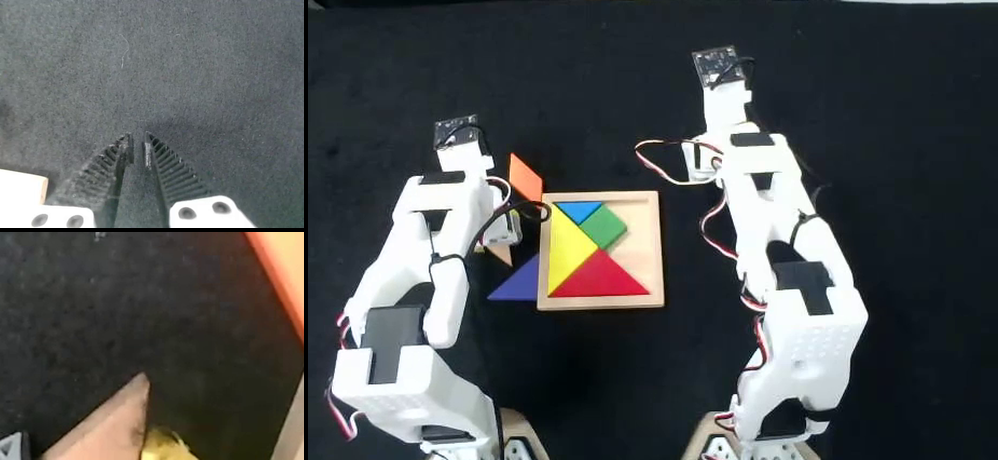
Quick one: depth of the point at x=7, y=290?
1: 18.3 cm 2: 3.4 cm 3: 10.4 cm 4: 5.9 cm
3
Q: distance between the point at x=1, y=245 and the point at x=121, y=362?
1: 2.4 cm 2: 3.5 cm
2
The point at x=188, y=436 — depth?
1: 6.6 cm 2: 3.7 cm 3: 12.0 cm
3
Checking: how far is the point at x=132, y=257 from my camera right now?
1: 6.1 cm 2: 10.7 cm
2
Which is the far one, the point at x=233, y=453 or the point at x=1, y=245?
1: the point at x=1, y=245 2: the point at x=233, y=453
2
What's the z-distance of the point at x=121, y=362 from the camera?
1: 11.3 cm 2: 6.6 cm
1
